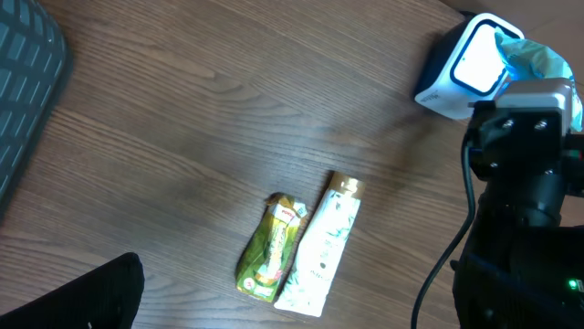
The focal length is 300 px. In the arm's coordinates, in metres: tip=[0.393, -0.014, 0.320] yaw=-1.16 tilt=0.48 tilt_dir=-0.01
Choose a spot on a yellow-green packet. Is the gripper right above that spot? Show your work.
Yellow-green packet: pixel (265, 259)
Where the gripper would land: (243, 185)
Offset right in the picture ≈ 0.025 m
Offset up in the picture ≈ -0.090 m
Picture right, in the arm's axes = (cos(yaw), sin(yaw)) = (cos(-1.16), sin(-1.16)) = (0.399, -0.917)
Picture up, in the arm's axes = (-sin(yaw), cos(yaw)) = (0.917, 0.399)
Move = offset right × picture right + offset up × picture up = 0.025 × (0.399, -0.917) + (-0.090) × (0.917, 0.399) = (-0.073, -0.059) m
Target = tip + move = (0.393, -0.014) + (-0.073, -0.059) = (0.320, -0.073) m
Length of the move = √((-0.073)² + (-0.059)²) = 0.094 m
Lined up (within 0.02 m)? 0.094 ≥ 0.02, so no
